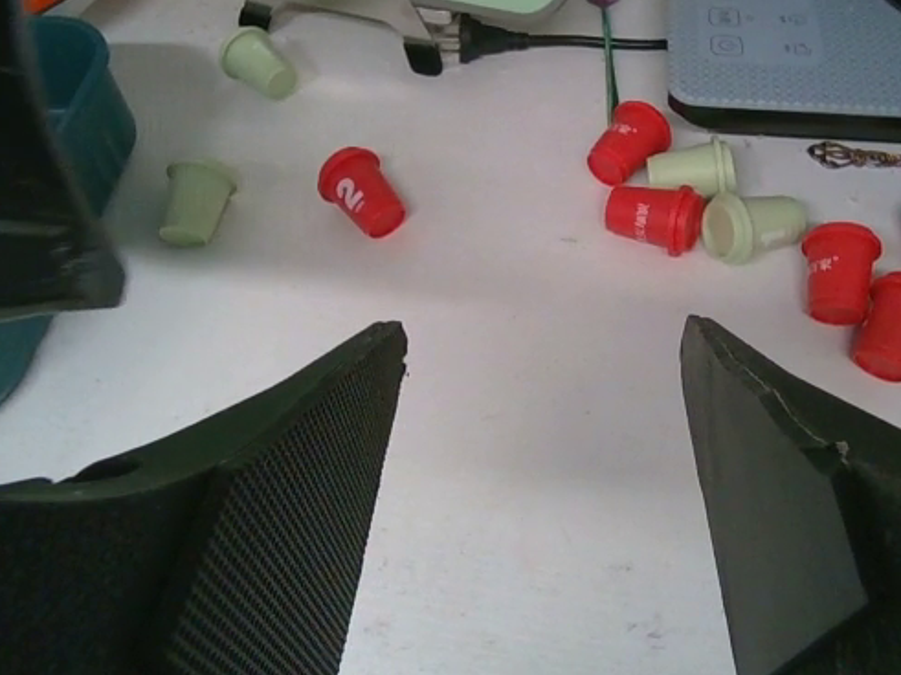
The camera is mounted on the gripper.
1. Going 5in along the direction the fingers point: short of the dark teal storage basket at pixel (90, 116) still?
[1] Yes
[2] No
1
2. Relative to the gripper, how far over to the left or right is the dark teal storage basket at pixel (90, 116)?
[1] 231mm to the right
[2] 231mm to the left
2
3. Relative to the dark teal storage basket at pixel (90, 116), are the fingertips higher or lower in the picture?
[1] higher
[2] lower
2
